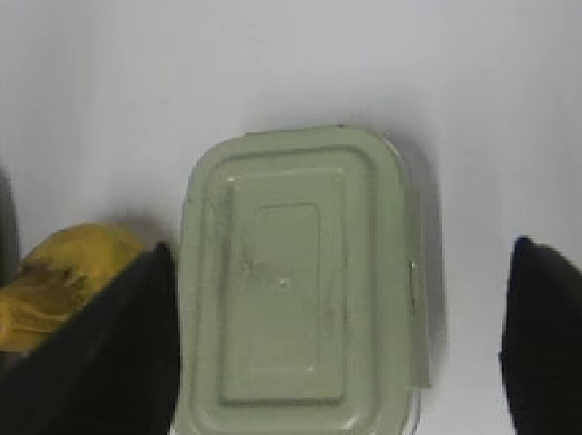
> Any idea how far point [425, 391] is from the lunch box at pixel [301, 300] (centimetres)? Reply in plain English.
Just about 7.9 centimeters.
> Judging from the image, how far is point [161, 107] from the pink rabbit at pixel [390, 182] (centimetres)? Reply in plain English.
I can't see the pink rabbit here.
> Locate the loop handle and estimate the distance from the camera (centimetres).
I can't tell, because I don't see any loop handle.
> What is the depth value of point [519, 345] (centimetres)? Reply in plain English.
Maybe 11.3 centimeters.
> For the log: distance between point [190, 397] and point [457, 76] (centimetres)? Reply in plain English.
It's about 19.9 centimeters.
